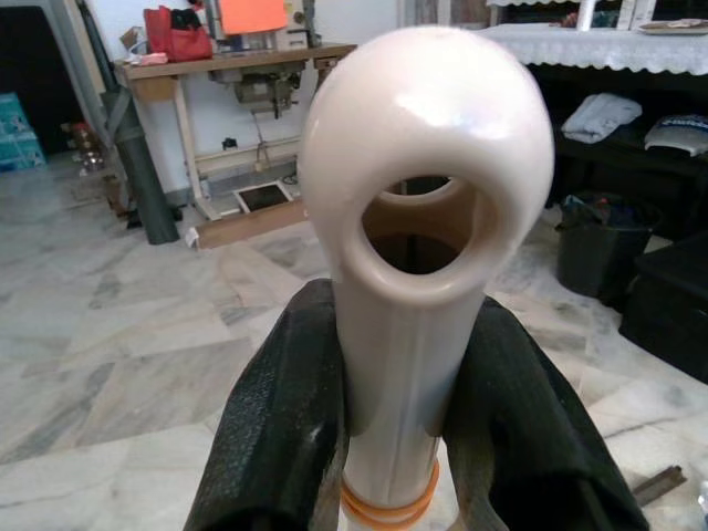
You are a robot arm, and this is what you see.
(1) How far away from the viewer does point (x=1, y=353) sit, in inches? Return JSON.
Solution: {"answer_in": 51.4}
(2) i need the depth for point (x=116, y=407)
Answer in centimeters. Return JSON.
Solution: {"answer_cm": 110.6}
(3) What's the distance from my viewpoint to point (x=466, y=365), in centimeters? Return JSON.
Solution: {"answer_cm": 7.3}
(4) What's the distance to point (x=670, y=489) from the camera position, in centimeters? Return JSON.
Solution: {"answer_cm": 86.1}
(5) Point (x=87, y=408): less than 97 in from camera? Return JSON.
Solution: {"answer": true}
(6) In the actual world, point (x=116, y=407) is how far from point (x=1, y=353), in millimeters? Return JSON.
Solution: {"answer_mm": 493}
